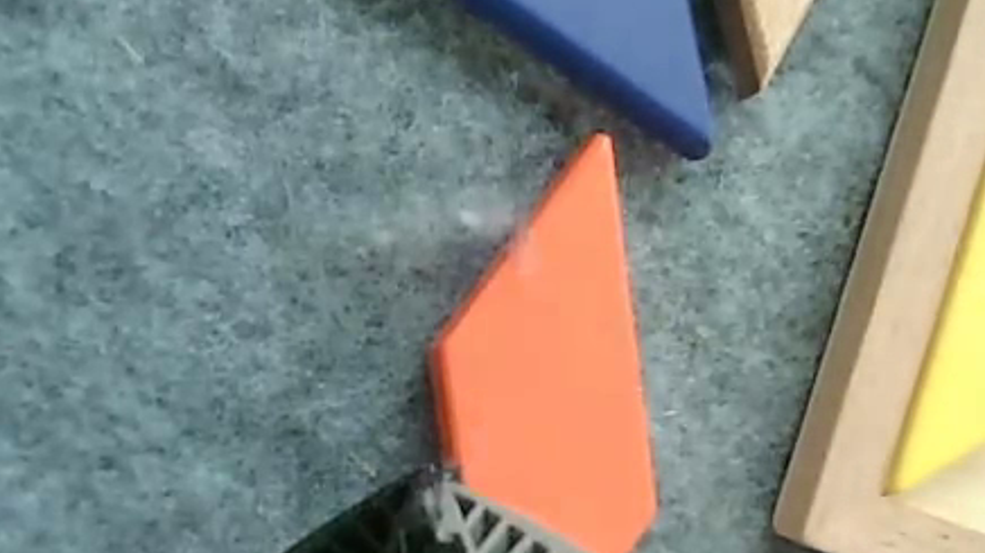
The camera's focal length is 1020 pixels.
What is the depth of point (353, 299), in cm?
12.5
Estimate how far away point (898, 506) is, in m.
0.134
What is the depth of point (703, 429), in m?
0.137
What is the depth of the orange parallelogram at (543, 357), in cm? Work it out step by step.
Real size: about 2.6 cm
Endpoints: (430, 371), (638, 346)
Apparent size = sqrt((638 - 430)^2 + (371 - 346)^2) = 209 px
Distance = focal length * real size / apparent size = 1020 * 2.6 / 209 = 12.7 cm
